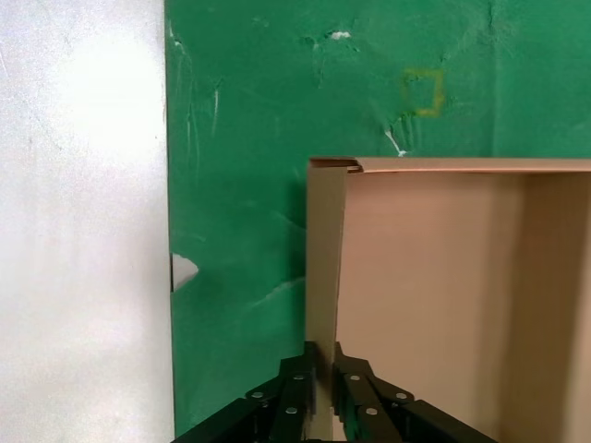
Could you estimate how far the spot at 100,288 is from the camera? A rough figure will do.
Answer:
221 mm
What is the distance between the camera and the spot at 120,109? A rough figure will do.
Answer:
216 mm
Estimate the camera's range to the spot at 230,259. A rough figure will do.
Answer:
246 mm
